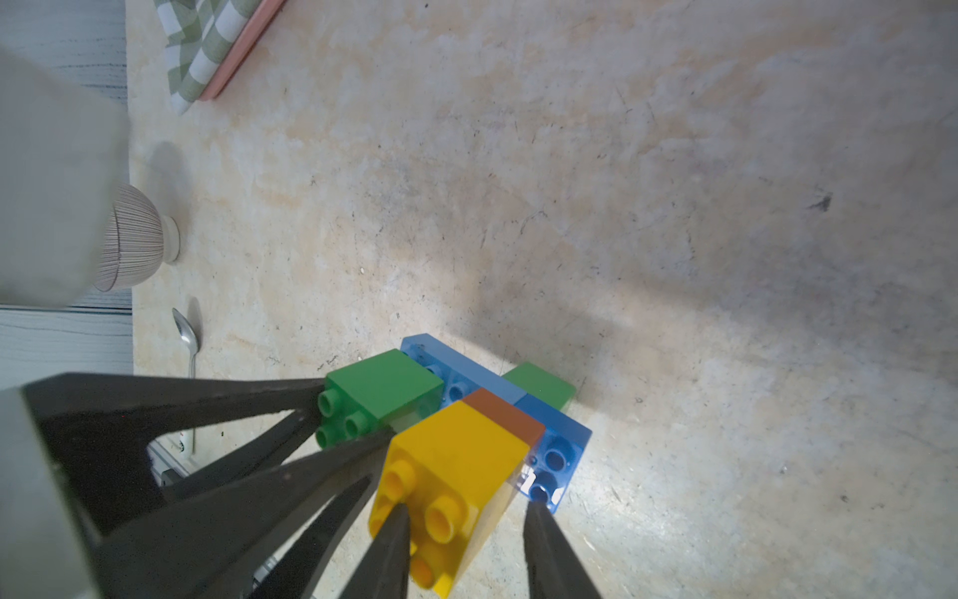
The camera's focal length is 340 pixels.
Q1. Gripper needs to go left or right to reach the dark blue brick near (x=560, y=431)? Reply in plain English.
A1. For the dark blue brick near (x=560, y=431), it's right.

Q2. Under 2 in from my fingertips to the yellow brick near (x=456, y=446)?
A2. yes

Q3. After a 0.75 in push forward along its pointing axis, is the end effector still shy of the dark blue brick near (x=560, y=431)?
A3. yes

